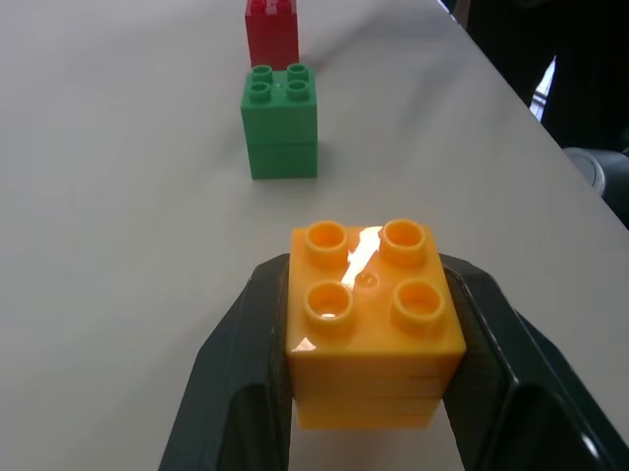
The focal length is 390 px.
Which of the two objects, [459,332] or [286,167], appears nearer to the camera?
[459,332]

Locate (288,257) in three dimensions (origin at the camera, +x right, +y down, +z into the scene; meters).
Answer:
(-0.006, 0.005, 0.090)

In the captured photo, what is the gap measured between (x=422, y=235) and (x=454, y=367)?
26 millimetres

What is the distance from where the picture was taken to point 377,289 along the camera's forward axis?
0.250 ft

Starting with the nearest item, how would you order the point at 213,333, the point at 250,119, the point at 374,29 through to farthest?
the point at 213,333 < the point at 250,119 < the point at 374,29

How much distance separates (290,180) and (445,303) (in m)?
0.110

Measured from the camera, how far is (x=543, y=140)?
186 mm

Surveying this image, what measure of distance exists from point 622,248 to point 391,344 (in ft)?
0.396

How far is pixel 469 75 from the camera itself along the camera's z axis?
230mm

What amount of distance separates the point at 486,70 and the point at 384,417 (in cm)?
22.5

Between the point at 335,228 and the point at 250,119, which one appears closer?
the point at 335,228

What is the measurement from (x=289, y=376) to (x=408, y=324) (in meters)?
0.024

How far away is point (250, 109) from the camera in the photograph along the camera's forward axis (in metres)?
0.153

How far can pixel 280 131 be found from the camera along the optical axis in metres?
0.160

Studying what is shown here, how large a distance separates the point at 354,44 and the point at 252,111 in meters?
0.147

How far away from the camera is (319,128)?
19.8 cm

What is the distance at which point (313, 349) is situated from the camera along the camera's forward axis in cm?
6.7

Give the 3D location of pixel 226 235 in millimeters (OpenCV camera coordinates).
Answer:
(-34, 0, 150)

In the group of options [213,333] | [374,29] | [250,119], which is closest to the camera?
[213,333]

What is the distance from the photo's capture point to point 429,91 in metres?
0.219

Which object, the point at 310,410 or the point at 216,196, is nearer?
the point at 310,410

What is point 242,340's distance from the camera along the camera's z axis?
0.209ft

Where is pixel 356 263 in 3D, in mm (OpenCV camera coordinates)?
(9, 6, 82)
